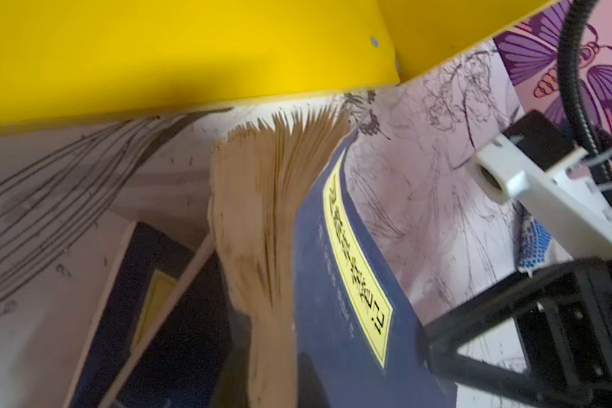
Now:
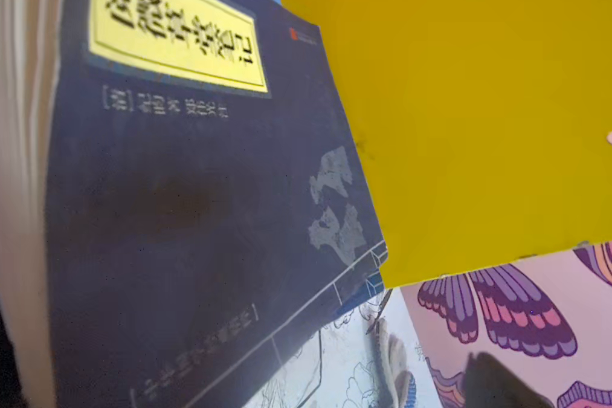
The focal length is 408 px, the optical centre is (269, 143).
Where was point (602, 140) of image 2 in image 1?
out of view
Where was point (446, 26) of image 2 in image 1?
out of view
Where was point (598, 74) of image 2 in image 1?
out of view
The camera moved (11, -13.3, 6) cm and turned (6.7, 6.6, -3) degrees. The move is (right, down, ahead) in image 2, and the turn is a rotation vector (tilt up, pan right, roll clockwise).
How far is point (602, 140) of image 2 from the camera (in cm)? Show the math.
Same point in image 1: out of view, so can't triangulate
Estimated depth: about 16.6 cm
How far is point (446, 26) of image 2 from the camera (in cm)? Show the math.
Same point in image 1: out of view, so can't triangulate
Estimated depth: about 20.5 cm
